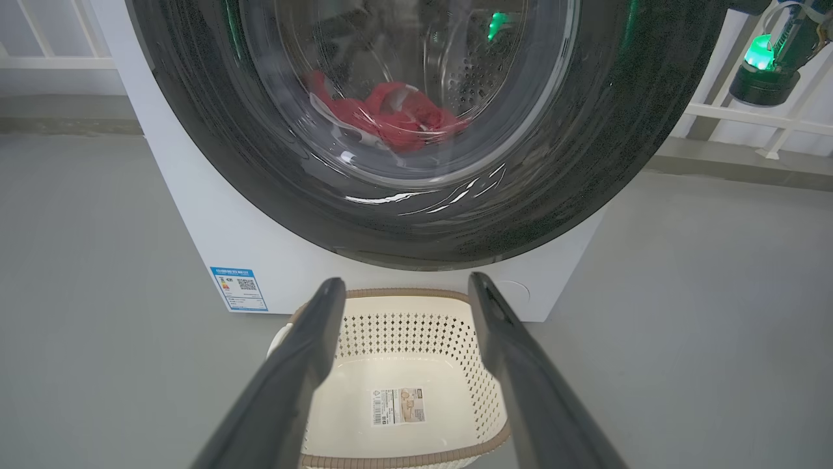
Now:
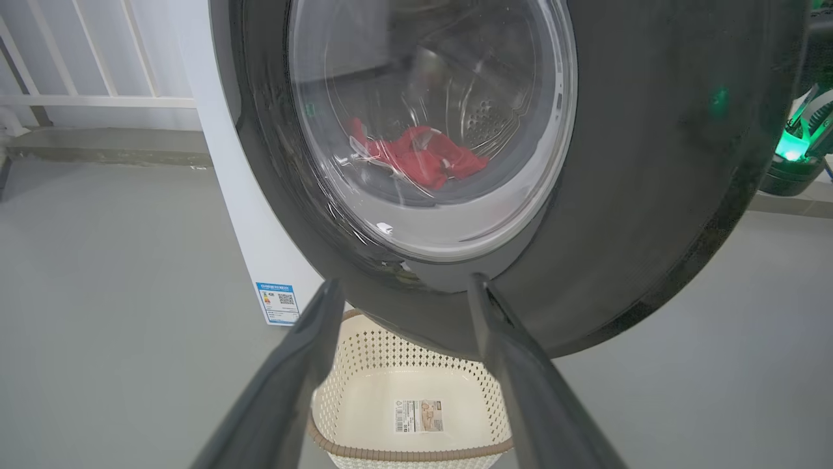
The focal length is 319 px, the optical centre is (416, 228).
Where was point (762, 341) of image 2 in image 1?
[746, 315]
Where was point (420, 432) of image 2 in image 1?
[399, 424]
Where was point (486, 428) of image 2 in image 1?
[470, 416]
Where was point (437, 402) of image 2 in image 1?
[418, 390]
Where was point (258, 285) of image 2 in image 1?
[213, 270]
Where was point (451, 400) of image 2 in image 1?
[433, 388]
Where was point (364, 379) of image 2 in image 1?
[338, 368]
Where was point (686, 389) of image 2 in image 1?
[673, 367]
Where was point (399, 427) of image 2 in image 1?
[378, 419]
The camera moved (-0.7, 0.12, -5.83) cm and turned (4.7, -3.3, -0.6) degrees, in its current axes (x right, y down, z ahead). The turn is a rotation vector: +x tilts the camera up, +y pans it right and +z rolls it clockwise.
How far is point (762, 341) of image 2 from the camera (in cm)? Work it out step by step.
Match in image 1: (746, 315)
Lens distortion: too large to triangulate
Depth: about 64.0 cm
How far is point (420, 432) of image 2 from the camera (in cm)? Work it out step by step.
Match in image 1: (399, 424)
Lens distortion: small
Corrected for the turn = (399, 424) rotated by (-4.7, 3.3, 0.6) degrees = (415, 462)
Disparity in y = 462 - 432 = 30 px
Pixels from centre = 462 - 228 = 234 px
Depth = (focal length * move down - pixels from centre * move ahead) / disparity = (319 * 0.12 - 234 * (-5.83)) / 30 = (38.28 - (-1364.22)) / 30 = 1402.5 / 30 = 46.8 cm
